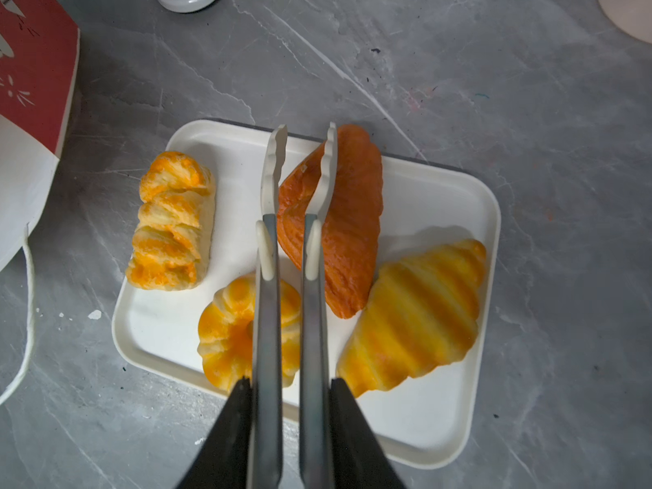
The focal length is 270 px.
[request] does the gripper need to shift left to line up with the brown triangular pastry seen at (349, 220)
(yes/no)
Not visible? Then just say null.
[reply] no
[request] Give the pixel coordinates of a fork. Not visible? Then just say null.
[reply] null
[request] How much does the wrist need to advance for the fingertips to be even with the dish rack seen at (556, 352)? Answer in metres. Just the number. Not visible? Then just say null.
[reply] null
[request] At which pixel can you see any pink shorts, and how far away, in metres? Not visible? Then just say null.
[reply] null
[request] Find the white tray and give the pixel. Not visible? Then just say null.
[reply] (430, 423)
